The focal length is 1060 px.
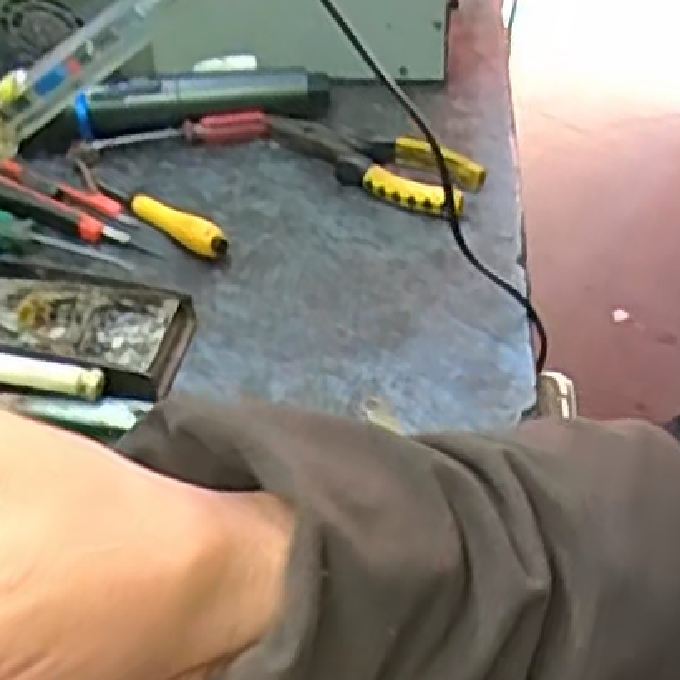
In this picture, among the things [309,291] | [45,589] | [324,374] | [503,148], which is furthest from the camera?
[503,148]

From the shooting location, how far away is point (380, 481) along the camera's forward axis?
0.309m

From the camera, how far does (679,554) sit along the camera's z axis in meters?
0.356

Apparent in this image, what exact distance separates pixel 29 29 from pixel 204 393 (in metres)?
0.313

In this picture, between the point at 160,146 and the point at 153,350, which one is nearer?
the point at 153,350

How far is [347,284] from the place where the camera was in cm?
59.3

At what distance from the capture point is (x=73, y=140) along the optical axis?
27.54 inches

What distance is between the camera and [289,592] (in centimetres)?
26.7

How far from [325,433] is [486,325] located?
262 mm

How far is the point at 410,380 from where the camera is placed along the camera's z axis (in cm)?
52.9

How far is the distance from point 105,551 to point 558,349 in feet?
5.070

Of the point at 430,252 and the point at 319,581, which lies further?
the point at 430,252

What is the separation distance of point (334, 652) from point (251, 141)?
49.6cm

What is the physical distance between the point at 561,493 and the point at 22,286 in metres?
0.340

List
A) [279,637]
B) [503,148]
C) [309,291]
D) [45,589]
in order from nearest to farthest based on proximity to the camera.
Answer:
[45,589] < [279,637] < [309,291] < [503,148]

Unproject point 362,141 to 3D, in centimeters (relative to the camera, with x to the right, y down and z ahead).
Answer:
(1.5, -12.9, 68.1)

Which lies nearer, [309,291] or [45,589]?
[45,589]

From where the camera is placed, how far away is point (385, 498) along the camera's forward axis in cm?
30.4

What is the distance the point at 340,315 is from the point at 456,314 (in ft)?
0.206

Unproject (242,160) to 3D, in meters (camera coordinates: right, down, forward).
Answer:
(-0.065, -0.120, 0.703)

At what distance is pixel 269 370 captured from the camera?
1.787 ft

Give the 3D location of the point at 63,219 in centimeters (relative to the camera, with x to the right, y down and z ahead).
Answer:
(-16.6, -7.2, 63.7)

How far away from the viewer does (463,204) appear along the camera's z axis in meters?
0.633
